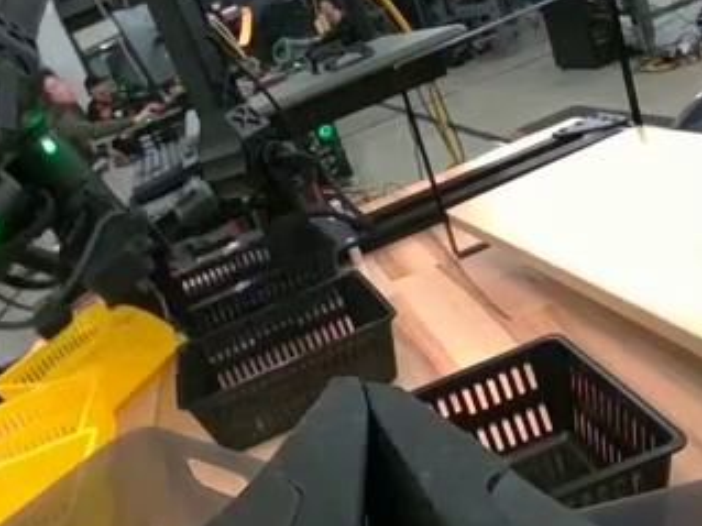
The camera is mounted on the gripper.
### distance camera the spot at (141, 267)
~54.9 cm

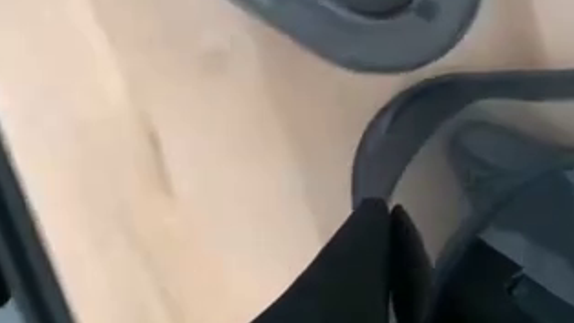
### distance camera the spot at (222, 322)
~24.0 cm

